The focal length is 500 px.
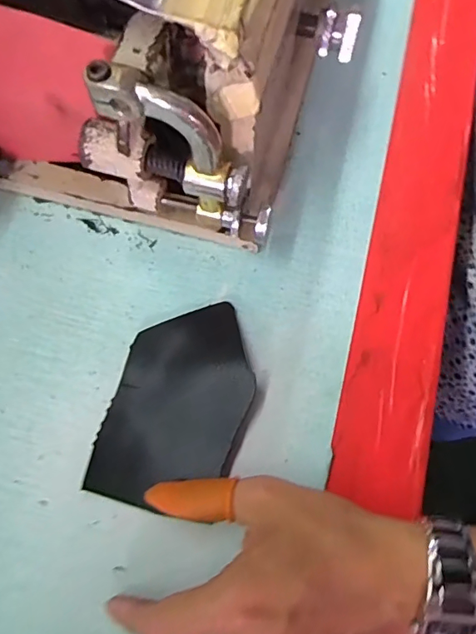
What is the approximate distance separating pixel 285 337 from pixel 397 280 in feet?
0.271

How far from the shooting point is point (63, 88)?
260 millimetres

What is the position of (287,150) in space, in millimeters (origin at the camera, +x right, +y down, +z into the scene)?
(35, -119, 354)

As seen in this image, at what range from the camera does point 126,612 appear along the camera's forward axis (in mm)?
230

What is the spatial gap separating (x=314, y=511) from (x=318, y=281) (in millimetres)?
146

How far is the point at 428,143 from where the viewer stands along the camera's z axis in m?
0.365

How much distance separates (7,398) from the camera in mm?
288

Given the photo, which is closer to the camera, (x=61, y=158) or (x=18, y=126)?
(x=18, y=126)

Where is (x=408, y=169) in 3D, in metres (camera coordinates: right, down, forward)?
(0.123, -0.106, 0.357)

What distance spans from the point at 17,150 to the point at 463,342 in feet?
1.195

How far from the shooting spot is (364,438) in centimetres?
28.4

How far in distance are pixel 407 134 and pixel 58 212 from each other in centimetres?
25.8

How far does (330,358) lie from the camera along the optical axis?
30.2 centimetres

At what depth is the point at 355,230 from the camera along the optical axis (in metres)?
0.334

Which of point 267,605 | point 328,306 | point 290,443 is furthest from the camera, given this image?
point 328,306

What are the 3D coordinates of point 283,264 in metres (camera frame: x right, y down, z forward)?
(0.030, -0.035, 0.324)

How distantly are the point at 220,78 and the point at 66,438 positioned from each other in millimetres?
205

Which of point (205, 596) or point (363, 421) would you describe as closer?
point (205, 596)

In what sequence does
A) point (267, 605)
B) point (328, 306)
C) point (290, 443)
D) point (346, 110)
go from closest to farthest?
point (267, 605) → point (290, 443) → point (328, 306) → point (346, 110)

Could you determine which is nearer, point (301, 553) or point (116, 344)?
point (301, 553)

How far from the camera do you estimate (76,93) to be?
261 millimetres

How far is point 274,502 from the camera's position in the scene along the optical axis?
0.234 metres

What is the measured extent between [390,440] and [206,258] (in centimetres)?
15.8
